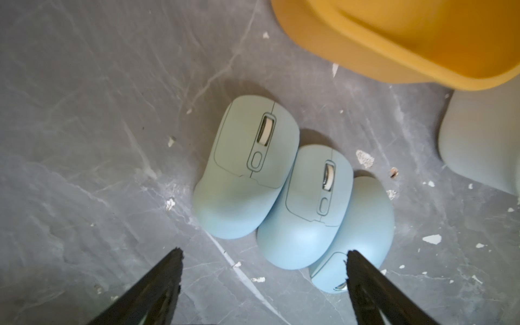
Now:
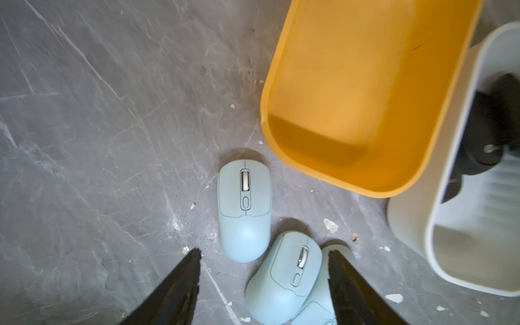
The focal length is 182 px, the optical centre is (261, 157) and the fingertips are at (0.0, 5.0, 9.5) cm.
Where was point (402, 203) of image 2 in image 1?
[464, 118]
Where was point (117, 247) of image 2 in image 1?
[67, 208]
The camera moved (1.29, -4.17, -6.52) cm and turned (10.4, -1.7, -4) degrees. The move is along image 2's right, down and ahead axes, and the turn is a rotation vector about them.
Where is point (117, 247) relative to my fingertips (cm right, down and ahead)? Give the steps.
In image 1: (67, 208)
Lens distortion: small
Without the rotation = (67, 208) rotated by (-10.4, 1.7, 4) degrees = (62, 229)
Shift in x = 62 - 117 = -55 px
Pixels from centre = 62 - 261 = -199 px
Depth = (focal length · move right - pixels from centre · move ahead) / shift = (182 · 1.29 - (-199) · (-6.52)) / (-55) = (234.78 - 1297.48) / (-55) = -1062.7 / (-55) = 19.3 cm
Right of the camera ≈ -15.3 cm
Down from the camera ≈ 8.9 cm
Offset = (right, down, depth) - fingertips = (-15.3, 8.9, 19.3) - (0.0, 5.0, 9.5) = (-15.3, 3.9, 9.8) cm
Between the fingers? no
